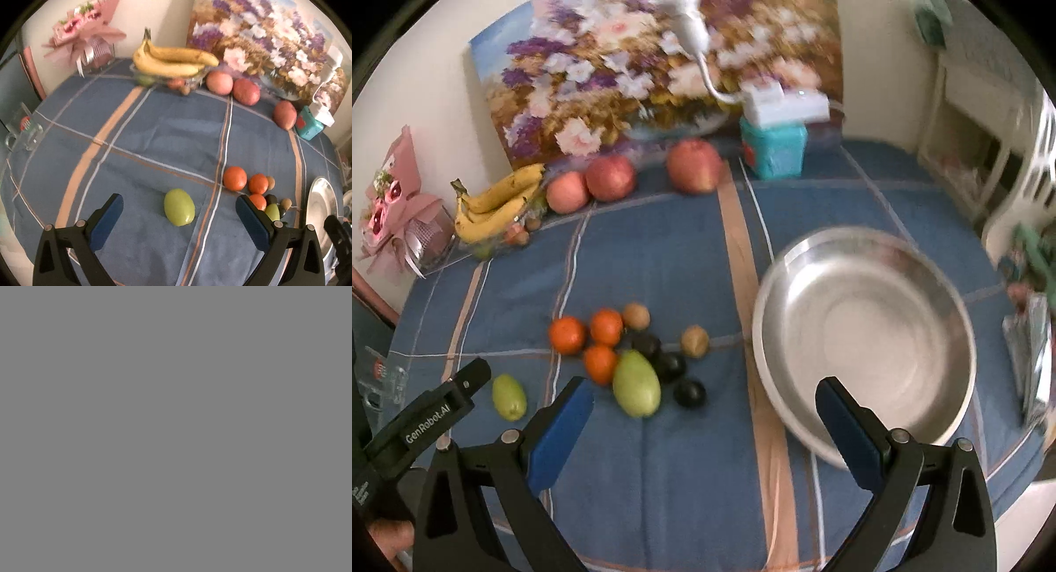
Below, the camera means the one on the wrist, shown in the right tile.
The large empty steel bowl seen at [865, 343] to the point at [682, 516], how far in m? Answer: 0.216
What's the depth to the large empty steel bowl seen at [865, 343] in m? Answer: 0.214
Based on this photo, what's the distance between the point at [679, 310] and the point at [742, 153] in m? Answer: 0.285
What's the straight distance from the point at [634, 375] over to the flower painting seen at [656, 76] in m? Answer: 0.380
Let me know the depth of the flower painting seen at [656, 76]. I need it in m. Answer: 0.274
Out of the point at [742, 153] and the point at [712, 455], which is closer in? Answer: point at [712, 455]
